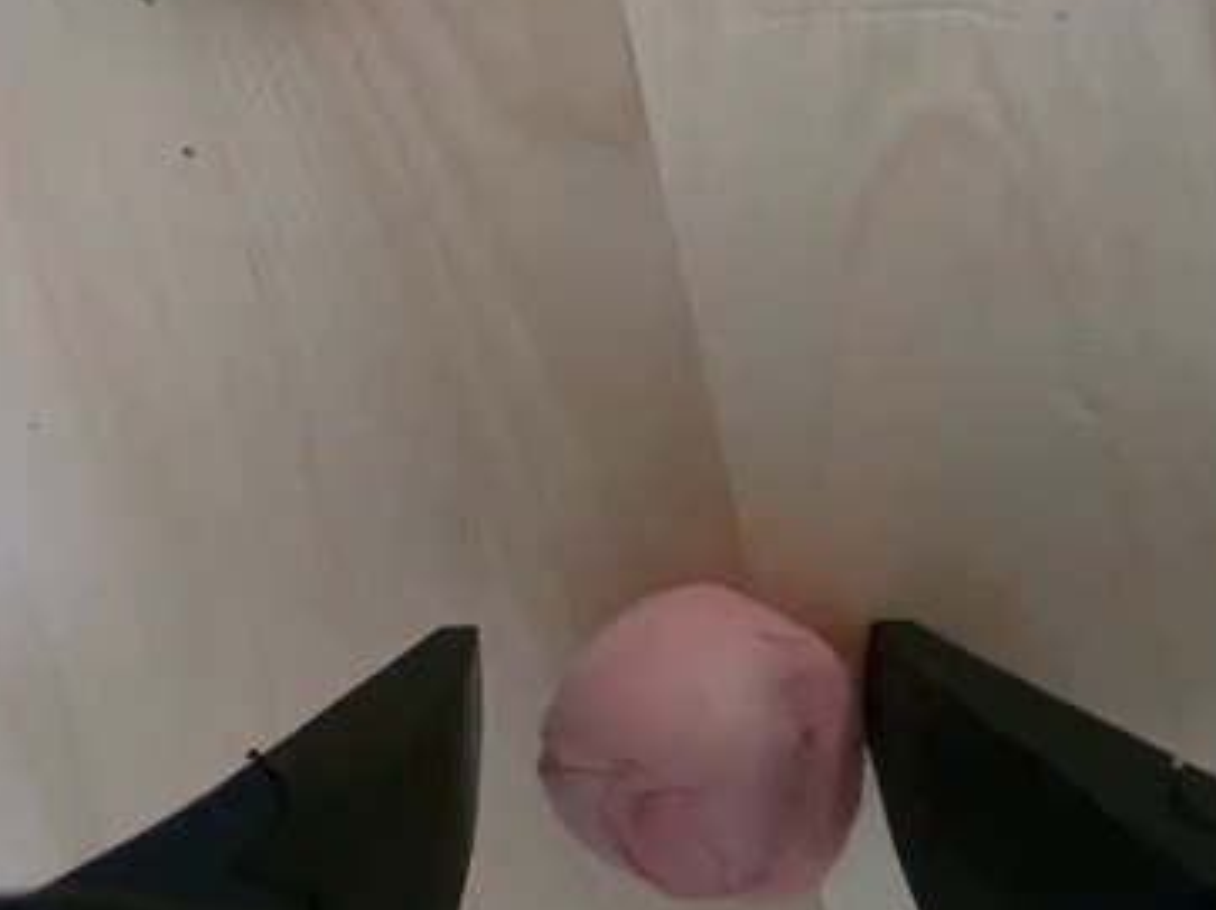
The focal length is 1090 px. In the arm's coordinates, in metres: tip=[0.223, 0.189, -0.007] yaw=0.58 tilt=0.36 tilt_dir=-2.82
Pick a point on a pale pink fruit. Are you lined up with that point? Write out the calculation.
Pale pink fruit: at (703, 737)
Going straight down, the gripper lands at: (675, 667)
Gap right in the image ≈ 0.006 m
Gap up in the image ≈ 0.000 m
Image right, in the arm's axes = (cos(yaw), sin(yaw)) = (cos(0.58), sin(0.58)) = (0.836, 0.548)
Image up, in the arm's axes = (-sin(yaw), cos(yaw)) = (-0.548, 0.836)
Move = gap right * image right + gap up * image up = 0.006 * (0.836, 0.548) + 0.000 * (-0.548, 0.836) = (0.005, 0.003) m
Goal = tip + move = (0.223, 0.189) + (0.005, 0.003) = (0.228, 0.192) m
Distance to move = sqrt(0.005^2 + 0.003^2) = 0.006 m
Lined up (within 0.02 m)? 0.006 < 0.02, so yes
